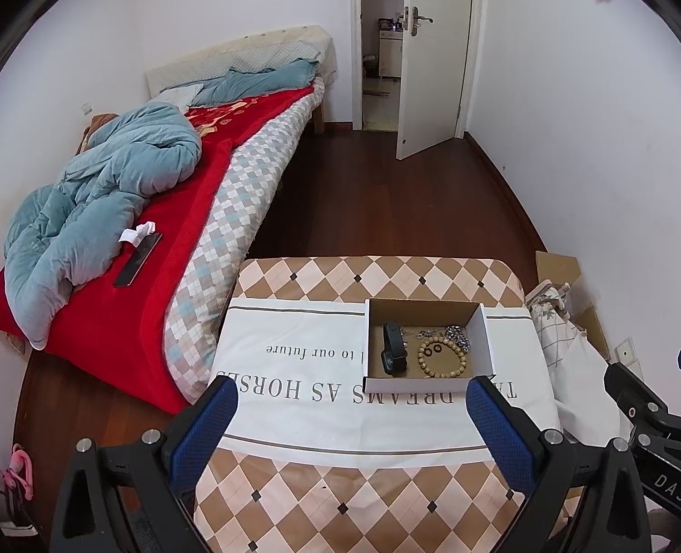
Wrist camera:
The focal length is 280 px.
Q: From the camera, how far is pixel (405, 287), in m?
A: It's 0.499 m away.
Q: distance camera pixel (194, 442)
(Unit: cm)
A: Close to 6.9 cm.
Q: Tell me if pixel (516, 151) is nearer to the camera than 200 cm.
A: Yes.
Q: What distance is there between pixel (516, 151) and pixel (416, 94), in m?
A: Around 0.695 m.
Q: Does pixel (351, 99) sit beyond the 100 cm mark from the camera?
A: Yes.
